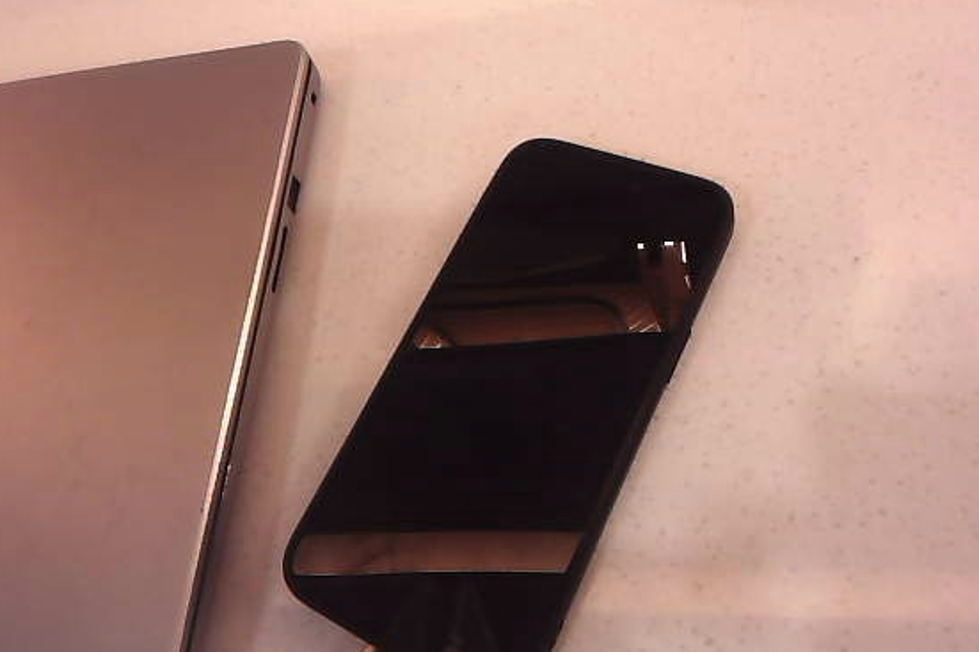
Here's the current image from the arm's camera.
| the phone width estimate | 0.080 m |
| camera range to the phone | 0.230 m |
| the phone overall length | 0.145 m |
